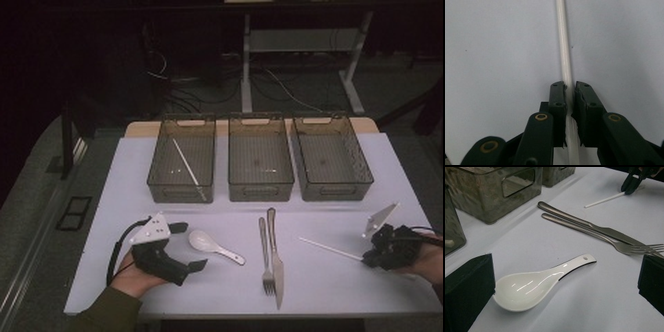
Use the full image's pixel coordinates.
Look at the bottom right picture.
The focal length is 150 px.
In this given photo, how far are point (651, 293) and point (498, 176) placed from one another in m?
0.217

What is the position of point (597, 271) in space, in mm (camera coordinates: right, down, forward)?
(56, 28, 196)

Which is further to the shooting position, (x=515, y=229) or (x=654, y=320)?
(x=515, y=229)

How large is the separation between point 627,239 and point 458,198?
0.277 m

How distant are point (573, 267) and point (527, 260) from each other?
60 millimetres

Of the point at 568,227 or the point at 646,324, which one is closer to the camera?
the point at 646,324

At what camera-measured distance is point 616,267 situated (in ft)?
0.671

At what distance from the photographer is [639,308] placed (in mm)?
167

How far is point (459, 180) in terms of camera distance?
202mm

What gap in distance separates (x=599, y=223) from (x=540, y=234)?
4.47 inches

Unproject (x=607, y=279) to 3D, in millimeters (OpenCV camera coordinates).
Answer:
(67, 39, 188)

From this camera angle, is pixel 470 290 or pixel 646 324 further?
pixel 646 324

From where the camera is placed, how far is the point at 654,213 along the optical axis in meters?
0.323

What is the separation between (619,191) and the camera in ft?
1.252

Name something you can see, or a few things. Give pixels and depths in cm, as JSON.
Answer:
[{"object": "chopstick", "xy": [604, 199], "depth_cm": 33.7}, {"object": "white ceramic spoon", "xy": [538, 283], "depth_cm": 17.0}]

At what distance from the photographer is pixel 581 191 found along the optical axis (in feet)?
1.166

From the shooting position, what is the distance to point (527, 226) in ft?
0.797

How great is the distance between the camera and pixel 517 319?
0.470 feet
